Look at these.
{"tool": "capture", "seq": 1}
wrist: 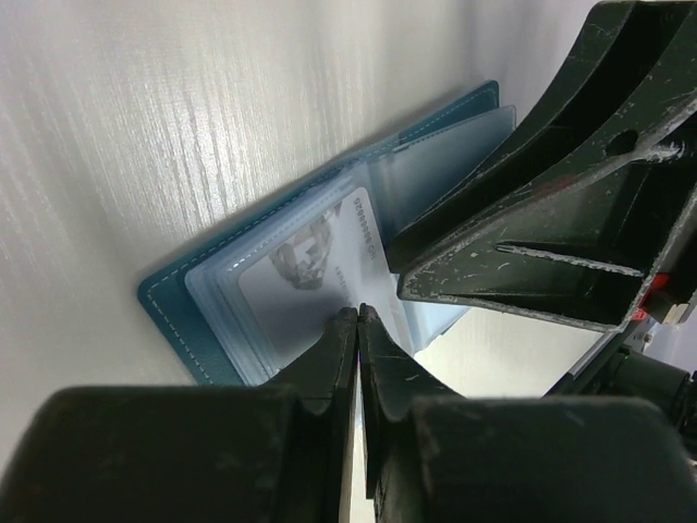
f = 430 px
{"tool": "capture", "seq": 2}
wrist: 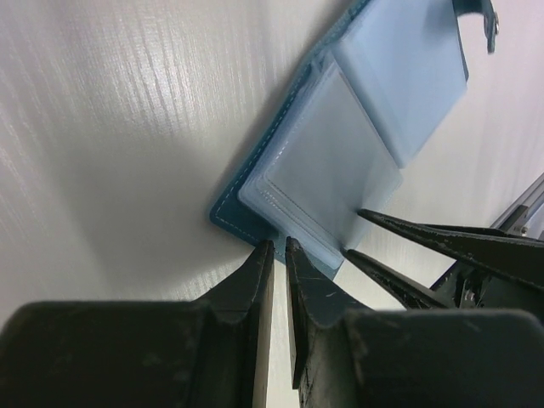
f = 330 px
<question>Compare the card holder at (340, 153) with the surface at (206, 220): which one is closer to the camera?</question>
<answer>The surface at (206, 220).</answer>
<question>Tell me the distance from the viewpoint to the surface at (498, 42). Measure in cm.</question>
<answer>25.2cm.</answer>
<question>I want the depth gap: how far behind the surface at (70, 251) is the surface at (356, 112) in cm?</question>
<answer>5.7cm.</answer>
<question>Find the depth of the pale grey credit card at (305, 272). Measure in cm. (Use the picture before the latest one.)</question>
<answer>13.6cm.</answer>
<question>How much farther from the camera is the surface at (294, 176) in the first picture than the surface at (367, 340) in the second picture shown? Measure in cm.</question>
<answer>10.5cm.</answer>
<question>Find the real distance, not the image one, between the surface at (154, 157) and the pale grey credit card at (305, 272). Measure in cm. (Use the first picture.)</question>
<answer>5.4cm.</answer>
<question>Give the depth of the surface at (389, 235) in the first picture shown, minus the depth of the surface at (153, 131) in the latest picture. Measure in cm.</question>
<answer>5.7cm.</answer>
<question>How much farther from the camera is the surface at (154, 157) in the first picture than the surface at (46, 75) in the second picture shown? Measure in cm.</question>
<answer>2.5cm.</answer>
